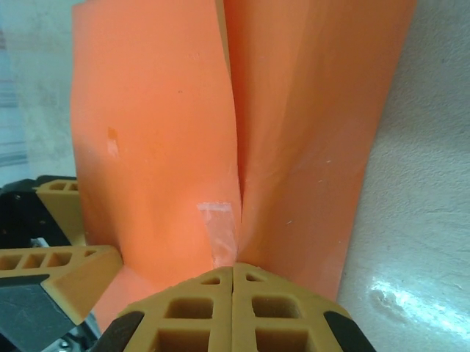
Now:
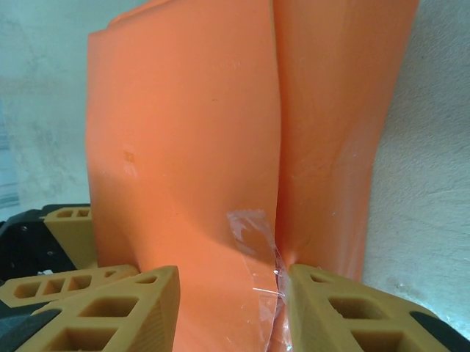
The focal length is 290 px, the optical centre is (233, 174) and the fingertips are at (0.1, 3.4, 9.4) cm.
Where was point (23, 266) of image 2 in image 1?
[15, 233]
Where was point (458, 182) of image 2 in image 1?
[461, 205]
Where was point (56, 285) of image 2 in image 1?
[37, 260]
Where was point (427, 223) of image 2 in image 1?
[420, 242]
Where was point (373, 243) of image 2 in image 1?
[362, 253]
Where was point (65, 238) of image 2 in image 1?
[57, 210]
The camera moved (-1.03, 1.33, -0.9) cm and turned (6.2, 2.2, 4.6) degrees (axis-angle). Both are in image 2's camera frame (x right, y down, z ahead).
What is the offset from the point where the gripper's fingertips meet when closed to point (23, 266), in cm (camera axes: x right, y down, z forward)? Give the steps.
Match in image 1: (15, 233)
Lens distortion: small
Without the rotation = (15, 233) rotated by (-6.2, -2.2, -4.6) degrees = (-3, 288)
Shift in x = -3 - 23 = -26 px
Pixels from centre = -3 - 233 = -236 px
Depth = (focal length * move right - pixels from centre * move ahead) / shift = (290 * (-1.03) - (-236) * (-0.9)) / (-26) = (-298.7 - 212.4) / (-26) = -511.1 / (-26) = 19.7 cm
Right of the camera: about -14.4 cm
Down from the camera: about 6.4 cm
From the fingertips = (right, down, depth) - fingertips = (-14.4, 6.4, 19.7) - (0.1, 3.4, 9.4) = (-14.5, 3.0, 10.3) cm
Is that point where the fingertips would close? no
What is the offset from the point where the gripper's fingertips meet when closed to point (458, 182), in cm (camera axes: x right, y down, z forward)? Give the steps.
Match in image 1: (461, 205)
Lens distortion: small
Without the rotation = (461, 205) rotated by (-6.2, -2.2, -4.6) degrees = (449, 218)
Shift in y = 218 - 182 = 36 px
Pixels from centre = 218 - 174 = 44 px
Depth = (focal length * move down - pixels from centre * move ahead) / shift = (290 * 1.33 - 44 * (-0.9)) / 36 = (385.7 - (-39.6)) / 36 = 425.3 / 36 = 11.8 cm
Right of the camera = (x - centre x) * depth / focal length = (458 - 233) * 11.8 / 290 = 9.2 cm
Down from the camera = (y - centre y) * depth / focal length = (182 - 174) * 11.8 / 290 = 0.3 cm
From the fingertips = (right, down, depth) - fingertips = (9.2, 0.3, 11.8) - (0.1, 3.4, 9.4) = (9.1, -3.1, 2.4) cm
Is that point where the fingertips would close? no
